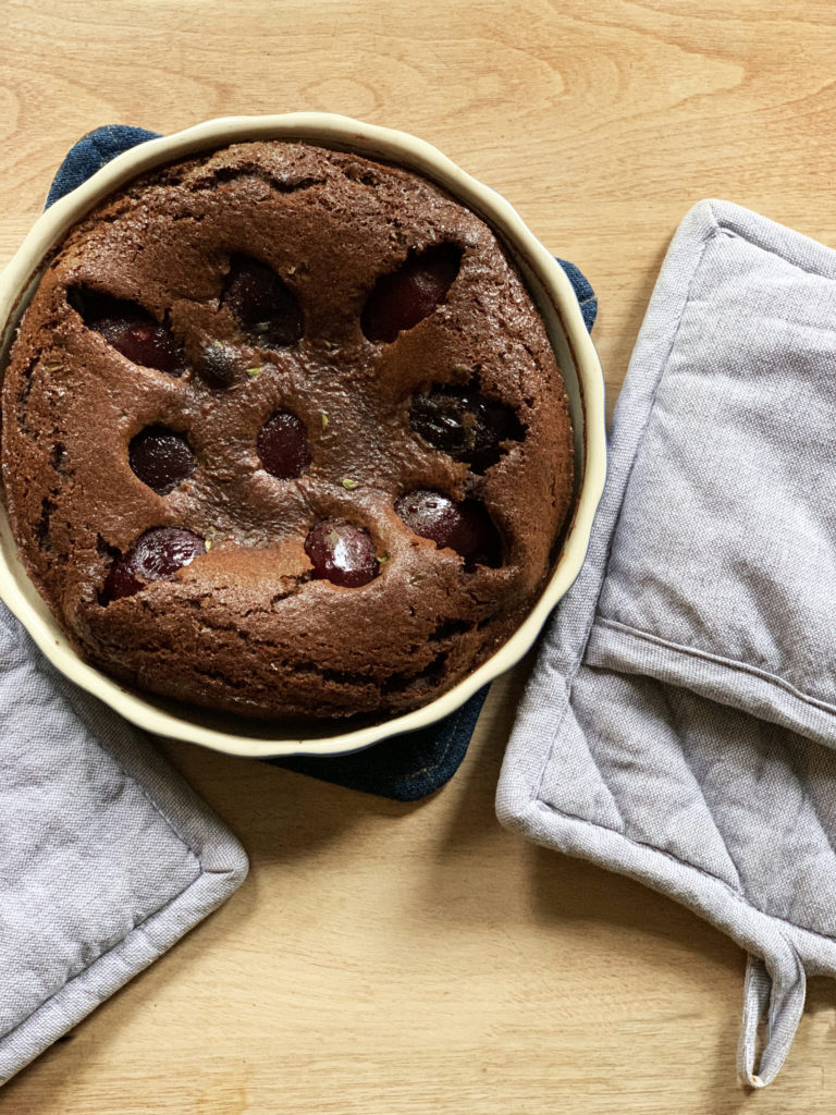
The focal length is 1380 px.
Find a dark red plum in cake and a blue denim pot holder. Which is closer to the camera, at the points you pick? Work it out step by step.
Dark red plum in cake: pixel (151, 561), depth ≈ 45.2 cm
Blue denim pot holder: pixel (415, 748), depth ≈ 51.3 cm
Depths: 45.2 < 51.3
Closer to the camera: dark red plum in cake
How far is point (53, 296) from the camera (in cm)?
45.4
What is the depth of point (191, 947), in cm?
52.7
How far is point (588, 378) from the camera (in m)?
0.473
